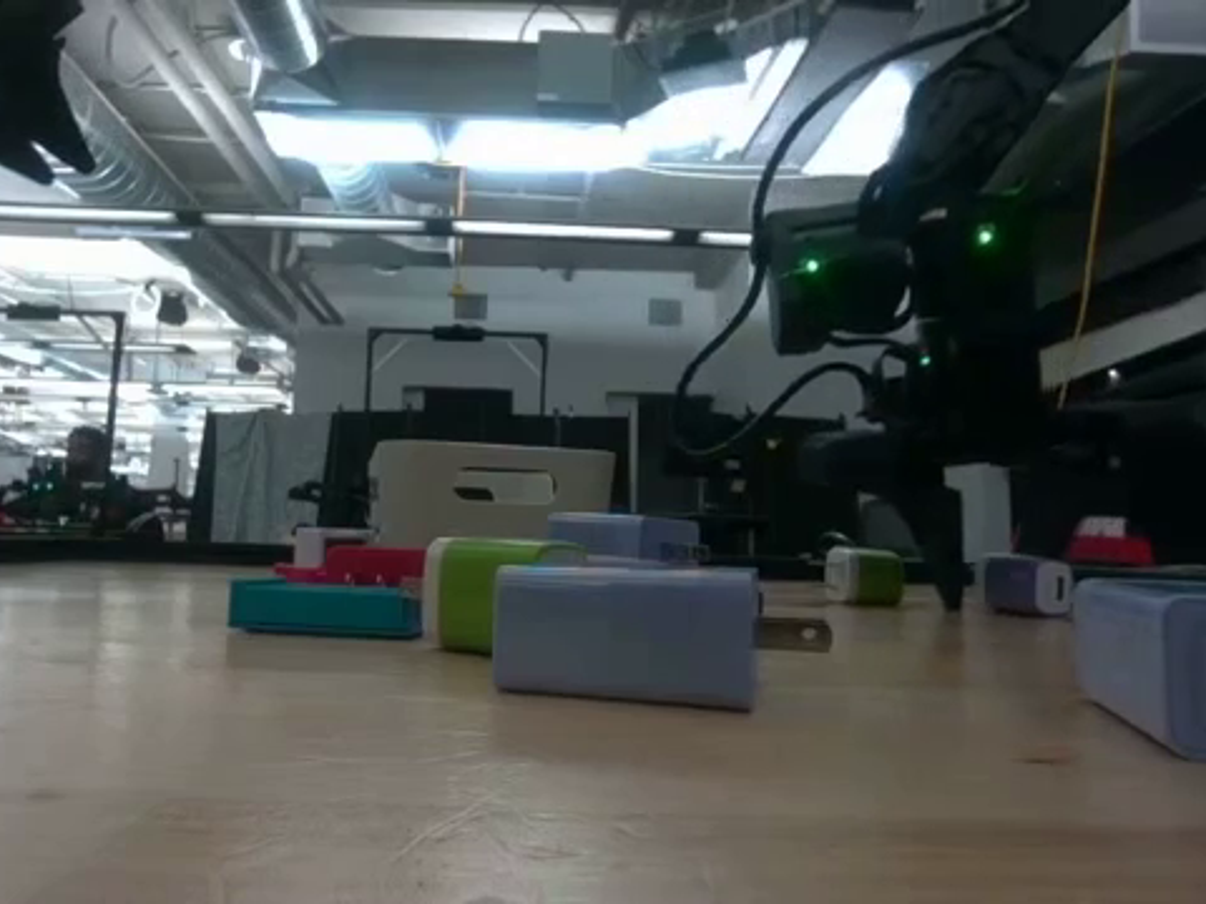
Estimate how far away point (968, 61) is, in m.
0.416
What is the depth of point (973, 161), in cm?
41.5
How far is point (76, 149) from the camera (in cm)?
51.9
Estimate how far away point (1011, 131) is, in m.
0.408
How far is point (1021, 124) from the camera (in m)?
0.407
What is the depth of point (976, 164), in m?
0.411
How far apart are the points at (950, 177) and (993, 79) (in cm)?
5.2
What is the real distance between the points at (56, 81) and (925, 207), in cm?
51.4
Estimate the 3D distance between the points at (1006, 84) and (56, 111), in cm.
53.7
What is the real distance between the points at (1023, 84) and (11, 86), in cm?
54.0
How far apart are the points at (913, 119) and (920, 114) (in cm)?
0.4
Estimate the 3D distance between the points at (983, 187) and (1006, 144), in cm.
2.5
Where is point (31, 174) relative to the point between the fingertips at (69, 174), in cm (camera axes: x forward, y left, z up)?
0.0, 2.5, 0.0
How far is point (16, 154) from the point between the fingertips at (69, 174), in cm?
3.4
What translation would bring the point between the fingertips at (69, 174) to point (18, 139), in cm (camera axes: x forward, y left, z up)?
-0.4, 3.1, 2.2
